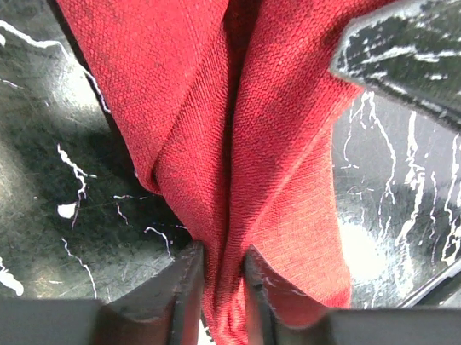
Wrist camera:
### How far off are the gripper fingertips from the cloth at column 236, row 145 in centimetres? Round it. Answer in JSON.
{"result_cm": 5}

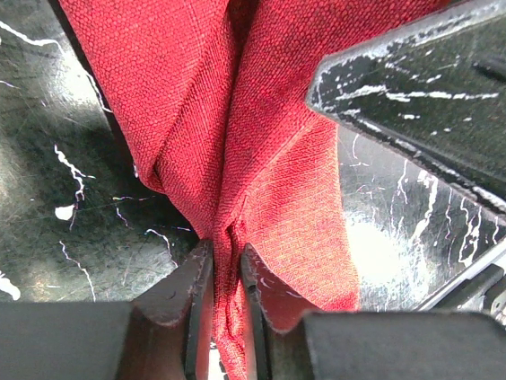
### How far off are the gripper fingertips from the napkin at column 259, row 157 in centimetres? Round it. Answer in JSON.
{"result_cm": 5}

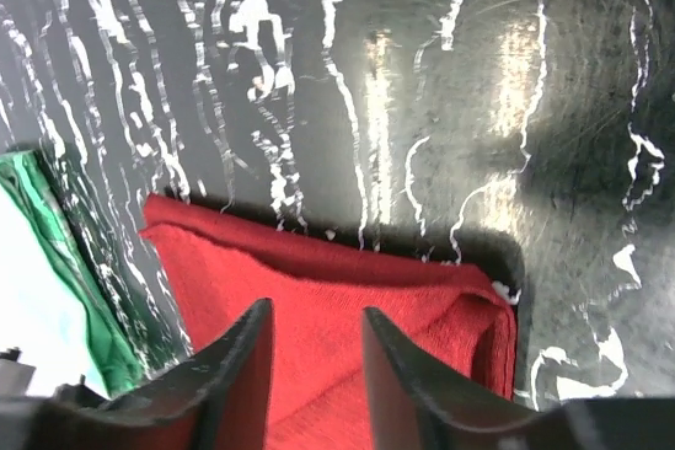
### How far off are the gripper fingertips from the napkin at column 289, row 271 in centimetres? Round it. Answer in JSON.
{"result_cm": 9}

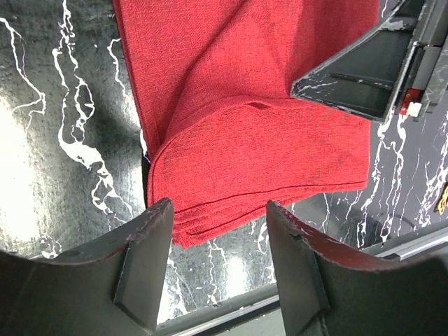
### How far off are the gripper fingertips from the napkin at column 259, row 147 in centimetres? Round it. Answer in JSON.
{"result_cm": 12}

